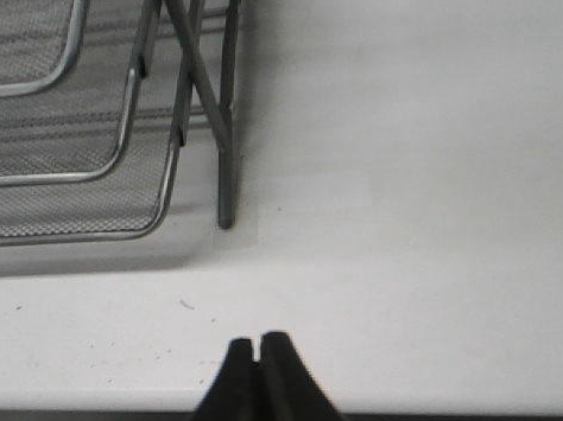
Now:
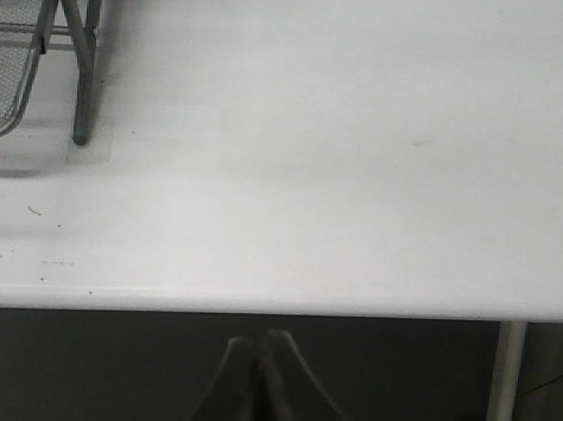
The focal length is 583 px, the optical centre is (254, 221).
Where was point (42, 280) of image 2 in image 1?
[200, 382]
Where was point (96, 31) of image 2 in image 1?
[231, 106]
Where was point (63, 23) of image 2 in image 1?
[199, 103]
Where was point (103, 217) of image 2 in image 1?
[257, 308]
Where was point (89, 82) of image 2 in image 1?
[230, 161]
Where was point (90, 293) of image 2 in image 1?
hidden
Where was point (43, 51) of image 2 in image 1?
[182, 143]
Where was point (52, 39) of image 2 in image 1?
[191, 121]
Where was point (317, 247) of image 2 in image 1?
[510, 330]
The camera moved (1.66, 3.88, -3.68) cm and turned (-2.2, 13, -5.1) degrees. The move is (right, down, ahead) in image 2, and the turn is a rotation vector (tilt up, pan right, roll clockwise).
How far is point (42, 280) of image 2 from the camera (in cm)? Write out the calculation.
In image 1: (200, 382)
Lens distortion: small
Without the rotation = (200, 382) rotated by (2.2, -13, 5.1) degrees = (49, 354)
Disparity in y = 354 - 280 = 74 px
Pixels from centre = 354 - 221 = 133 px
Depth = (focal length · move down - pixels from centre · move ahead) / disparity = (583 · 3.88 - 133 · (-3.68)) / 74 = (2262.04 - (-489.44)) / 74 = 2751.48 / 74 = 37.2 cm
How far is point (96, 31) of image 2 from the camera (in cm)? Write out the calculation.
In image 1: (231, 106)
Lens distortion: small
Without the rotation = (231, 106) rotated by (2.2, -13, 5.1) degrees = (106, 70)
Disparity in y = 70 - 31 = 39 px
Pixels from centre = 70 - 221 = -151 px
Depth = (focal length · move down - pixels from centre · move ahead) / disparity = (583 · 3.88 - (-151) · (-3.68)) / 39 = (2262.04 - 555.68) / 39 = 1706.36 / 39 = 43.8 cm
